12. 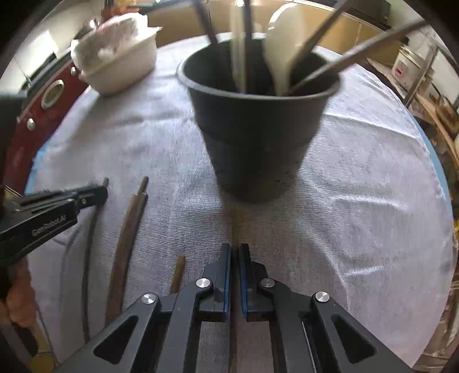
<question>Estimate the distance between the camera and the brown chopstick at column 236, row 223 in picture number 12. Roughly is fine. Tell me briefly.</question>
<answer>5 in.</answer>
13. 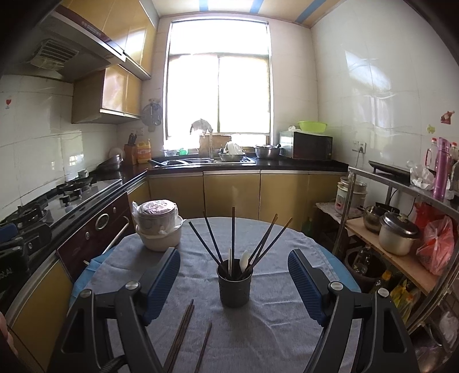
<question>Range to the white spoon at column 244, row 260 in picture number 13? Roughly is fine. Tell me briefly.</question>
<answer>15 in or so.</answer>
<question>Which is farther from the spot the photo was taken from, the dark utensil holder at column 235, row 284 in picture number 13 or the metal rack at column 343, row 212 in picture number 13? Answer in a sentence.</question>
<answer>The metal rack lies farther out.</answer>
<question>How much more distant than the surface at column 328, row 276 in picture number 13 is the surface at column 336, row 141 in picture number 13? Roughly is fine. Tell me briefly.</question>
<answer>About 40 in further away.</answer>
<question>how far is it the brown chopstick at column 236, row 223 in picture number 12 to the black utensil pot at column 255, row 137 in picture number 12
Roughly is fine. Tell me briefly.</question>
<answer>Roughly 3 in in a straight line.</answer>
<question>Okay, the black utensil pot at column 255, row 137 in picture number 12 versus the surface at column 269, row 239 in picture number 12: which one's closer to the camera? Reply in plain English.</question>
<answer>Closer: the black utensil pot at column 255, row 137 in picture number 12</answer>
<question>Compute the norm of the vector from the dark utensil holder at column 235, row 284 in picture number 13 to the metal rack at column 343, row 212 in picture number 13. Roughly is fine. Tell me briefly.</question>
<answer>Best guess: 30 in.</answer>
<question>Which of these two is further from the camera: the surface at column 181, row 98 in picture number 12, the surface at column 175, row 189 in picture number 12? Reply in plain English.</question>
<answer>The surface at column 181, row 98 in picture number 12, I'd say.</answer>
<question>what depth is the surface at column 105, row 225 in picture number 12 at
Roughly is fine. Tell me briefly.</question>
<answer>Roughly 6 in from the viewpoint.</answer>
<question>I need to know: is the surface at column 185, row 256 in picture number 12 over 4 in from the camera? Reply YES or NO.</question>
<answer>YES</answer>
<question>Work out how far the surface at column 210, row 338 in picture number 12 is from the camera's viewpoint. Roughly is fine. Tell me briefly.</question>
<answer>Estimated at 4 in.</answer>
